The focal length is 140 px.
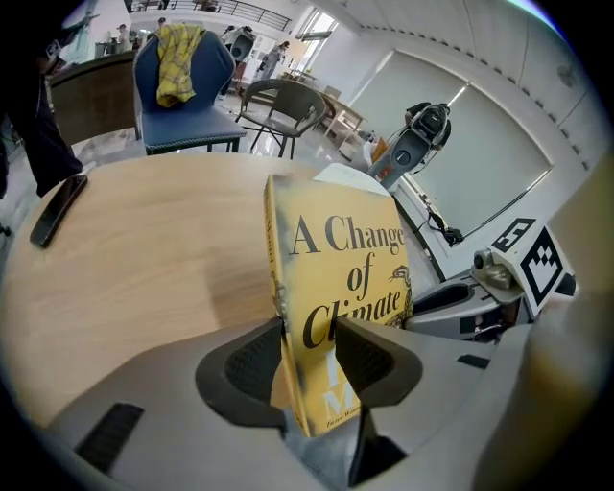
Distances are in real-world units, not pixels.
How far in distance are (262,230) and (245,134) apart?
0.515 metres

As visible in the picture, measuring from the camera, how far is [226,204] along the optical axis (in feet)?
0.756

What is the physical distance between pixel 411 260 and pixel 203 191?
76.48 inches

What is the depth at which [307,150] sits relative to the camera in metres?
1.676

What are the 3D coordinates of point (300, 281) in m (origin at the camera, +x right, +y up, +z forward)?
(-0.005, -0.022, 0.098)

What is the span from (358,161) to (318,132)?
1.375 m

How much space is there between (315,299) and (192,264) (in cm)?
17.0

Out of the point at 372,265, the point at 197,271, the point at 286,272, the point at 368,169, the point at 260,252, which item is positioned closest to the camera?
the point at 286,272

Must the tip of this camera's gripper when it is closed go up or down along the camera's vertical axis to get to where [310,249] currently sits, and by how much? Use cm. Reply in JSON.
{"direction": "up", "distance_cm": 5.3}

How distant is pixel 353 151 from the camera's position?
202.6 cm

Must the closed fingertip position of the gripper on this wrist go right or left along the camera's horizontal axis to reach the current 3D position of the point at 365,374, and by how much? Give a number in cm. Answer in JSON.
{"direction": "right", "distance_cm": 2.3}

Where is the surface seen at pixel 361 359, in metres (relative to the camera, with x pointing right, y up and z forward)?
(0.030, -0.061, 0.067)

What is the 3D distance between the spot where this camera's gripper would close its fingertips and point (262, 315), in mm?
100

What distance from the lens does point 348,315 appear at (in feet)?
0.347

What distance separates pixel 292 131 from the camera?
0.759 m

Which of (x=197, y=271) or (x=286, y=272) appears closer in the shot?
(x=286, y=272)

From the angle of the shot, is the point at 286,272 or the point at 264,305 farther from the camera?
the point at 264,305

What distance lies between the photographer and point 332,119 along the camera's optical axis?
2.147 metres

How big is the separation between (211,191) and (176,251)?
131 mm

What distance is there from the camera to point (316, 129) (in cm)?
248.6

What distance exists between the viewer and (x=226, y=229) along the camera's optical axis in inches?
8.25

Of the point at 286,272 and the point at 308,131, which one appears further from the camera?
the point at 308,131

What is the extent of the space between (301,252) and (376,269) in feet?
0.228

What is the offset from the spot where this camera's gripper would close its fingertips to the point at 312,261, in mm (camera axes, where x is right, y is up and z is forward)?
(-4, 45, -7)

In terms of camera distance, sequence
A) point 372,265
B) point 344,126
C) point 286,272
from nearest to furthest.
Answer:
point 286,272, point 372,265, point 344,126

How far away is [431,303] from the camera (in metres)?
0.152

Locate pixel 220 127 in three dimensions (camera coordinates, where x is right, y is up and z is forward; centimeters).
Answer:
(-33.3, 46.7, 40.6)
